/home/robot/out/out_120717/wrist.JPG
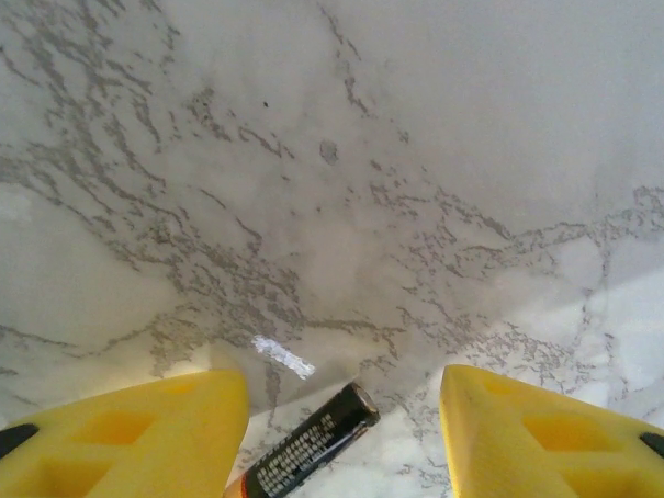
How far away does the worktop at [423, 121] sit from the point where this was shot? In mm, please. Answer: 77 millimeters
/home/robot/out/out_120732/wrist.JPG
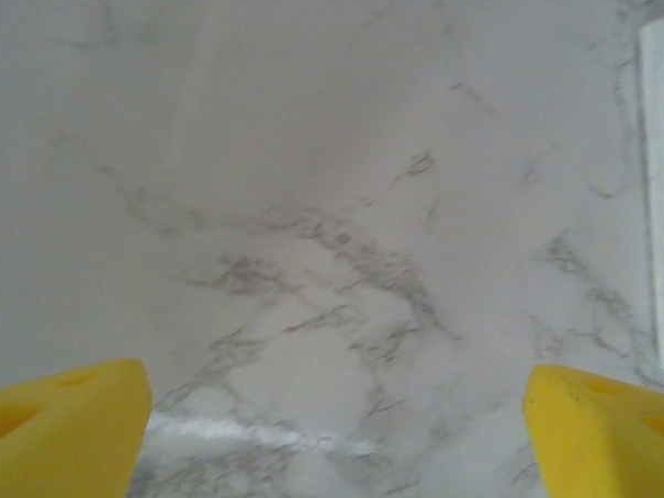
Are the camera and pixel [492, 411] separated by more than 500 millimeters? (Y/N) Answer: N
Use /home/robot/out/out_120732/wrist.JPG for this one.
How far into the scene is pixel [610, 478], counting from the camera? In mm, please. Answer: 66 millimeters
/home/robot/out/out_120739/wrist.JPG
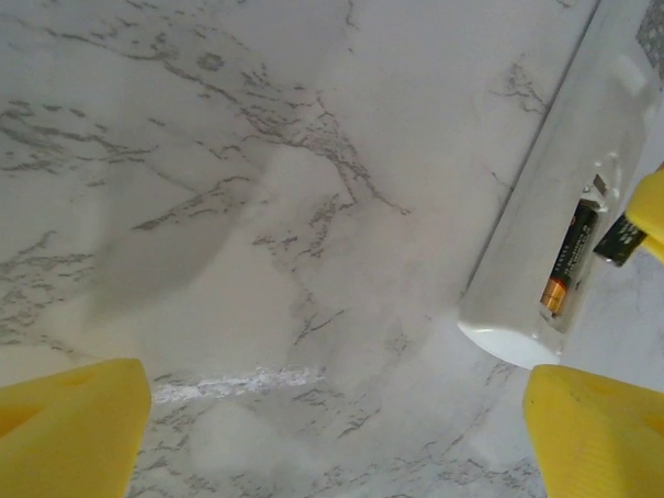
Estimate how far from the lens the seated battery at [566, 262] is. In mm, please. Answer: 154 millimeters
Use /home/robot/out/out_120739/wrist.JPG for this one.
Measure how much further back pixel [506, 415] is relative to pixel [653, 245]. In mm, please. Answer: 47 millimeters
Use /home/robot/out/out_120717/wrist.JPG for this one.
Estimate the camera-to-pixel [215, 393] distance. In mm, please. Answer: 80 millimeters
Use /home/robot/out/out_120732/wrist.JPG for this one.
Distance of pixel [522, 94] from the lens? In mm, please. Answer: 190 millimeters
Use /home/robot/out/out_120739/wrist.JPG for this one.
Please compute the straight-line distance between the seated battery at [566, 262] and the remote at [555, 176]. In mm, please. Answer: 31 millimeters
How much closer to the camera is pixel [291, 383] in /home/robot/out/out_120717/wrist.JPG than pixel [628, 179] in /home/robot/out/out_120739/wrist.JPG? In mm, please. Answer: 79 millimeters
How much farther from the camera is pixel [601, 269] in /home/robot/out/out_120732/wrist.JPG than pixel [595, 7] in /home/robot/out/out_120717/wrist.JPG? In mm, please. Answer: 140 millimeters
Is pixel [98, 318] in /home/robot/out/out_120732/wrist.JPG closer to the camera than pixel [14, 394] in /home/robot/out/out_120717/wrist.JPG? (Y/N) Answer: N
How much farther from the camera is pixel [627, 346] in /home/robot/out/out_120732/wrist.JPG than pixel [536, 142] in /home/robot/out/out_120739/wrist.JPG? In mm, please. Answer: 65 millimeters
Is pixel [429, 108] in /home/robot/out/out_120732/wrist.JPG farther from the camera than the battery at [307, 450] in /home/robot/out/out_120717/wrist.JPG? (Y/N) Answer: Y
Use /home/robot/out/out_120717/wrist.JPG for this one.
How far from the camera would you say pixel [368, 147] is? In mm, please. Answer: 76 millimeters
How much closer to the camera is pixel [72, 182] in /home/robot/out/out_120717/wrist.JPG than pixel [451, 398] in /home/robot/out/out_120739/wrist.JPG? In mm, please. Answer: 100 millimeters
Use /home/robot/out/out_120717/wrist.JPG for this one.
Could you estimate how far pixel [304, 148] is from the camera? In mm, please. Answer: 73 millimeters
